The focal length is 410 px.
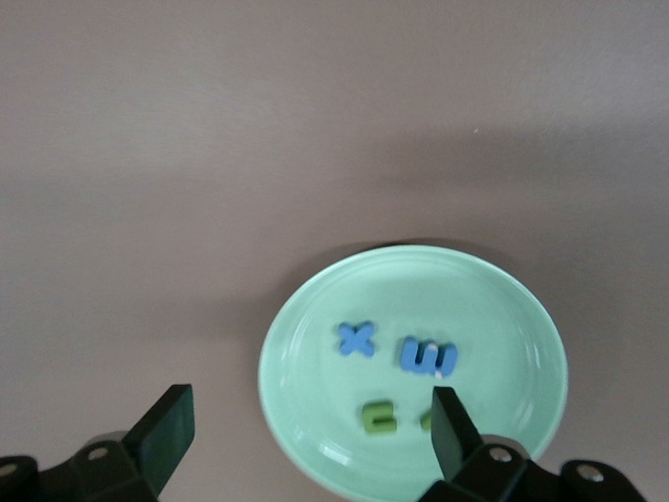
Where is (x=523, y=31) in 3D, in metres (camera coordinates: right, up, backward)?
(0.105, 0.127, -0.228)

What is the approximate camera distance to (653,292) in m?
0.265

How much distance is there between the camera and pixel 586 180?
0.248m

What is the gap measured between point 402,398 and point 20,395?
305mm

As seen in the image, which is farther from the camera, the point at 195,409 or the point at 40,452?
the point at 40,452

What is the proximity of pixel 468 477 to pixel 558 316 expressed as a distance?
0.217 meters

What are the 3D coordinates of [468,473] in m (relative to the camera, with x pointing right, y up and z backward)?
(0.031, -0.052, -0.096)

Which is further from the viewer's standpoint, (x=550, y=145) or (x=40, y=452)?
(x=40, y=452)

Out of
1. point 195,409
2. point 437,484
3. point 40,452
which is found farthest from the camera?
point 40,452

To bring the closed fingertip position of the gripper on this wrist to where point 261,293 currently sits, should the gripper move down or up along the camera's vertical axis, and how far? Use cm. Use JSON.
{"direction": "up", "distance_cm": 3.6}

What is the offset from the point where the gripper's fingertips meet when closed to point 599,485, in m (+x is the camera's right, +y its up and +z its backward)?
(0.069, 0.010, 0.074)

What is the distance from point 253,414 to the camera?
31.4 centimetres

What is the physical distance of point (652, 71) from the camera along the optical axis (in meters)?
0.229

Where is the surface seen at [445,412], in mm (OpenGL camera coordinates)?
(34, -50, -129)

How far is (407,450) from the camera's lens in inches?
12.02

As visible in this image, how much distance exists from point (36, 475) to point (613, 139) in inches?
11.96

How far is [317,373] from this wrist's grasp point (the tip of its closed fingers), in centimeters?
13.2

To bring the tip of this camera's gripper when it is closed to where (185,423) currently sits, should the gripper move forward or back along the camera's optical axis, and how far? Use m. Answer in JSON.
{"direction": "back", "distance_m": 0.021}

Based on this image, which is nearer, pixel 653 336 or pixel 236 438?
pixel 653 336

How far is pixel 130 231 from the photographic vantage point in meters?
0.278

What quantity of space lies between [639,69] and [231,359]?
318 millimetres

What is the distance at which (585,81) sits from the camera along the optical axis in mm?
232

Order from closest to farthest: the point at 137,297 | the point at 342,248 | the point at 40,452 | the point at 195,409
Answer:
the point at 342,248 → the point at 137,297 → the point at 195,409 → the point at 40,452

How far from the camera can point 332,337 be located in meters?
0.285

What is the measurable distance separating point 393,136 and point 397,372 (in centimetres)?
16.2

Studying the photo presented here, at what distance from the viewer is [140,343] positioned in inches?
11.92

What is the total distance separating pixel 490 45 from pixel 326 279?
0.551 feet
